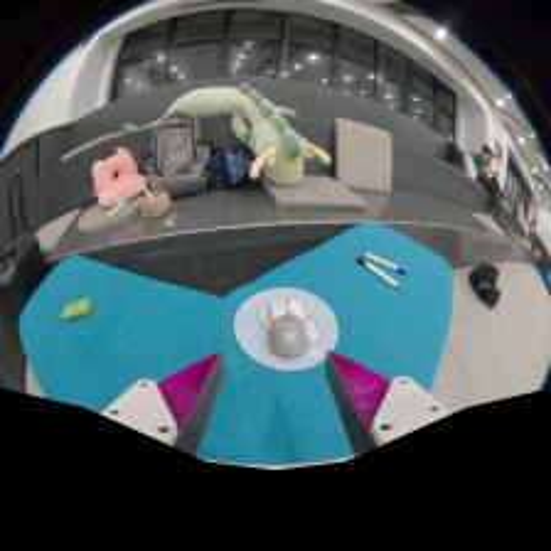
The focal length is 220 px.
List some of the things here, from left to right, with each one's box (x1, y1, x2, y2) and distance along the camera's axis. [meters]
1. pink plush pillow: [91, 148, 145, 207], 0.822 m
2. green dragon plush toy: [123, 84, 332, 187], 0.833 m
3. gray backpack: [143, 113, 209, 197], 0.834 m
4. dark blue patterned bag: [204, 145, 253, 189], 0.944 m
5. round light blue mat: [234, 288, 339, 371], 0.383 m
6. beige seat cushion: [261, 175, 367, 209], 0.987 m
7. gray mouse toy: [268, 300, 310, 359], 0.340 m
8. beige seat cushion: [335, 118, 394, 192], 1.135 m

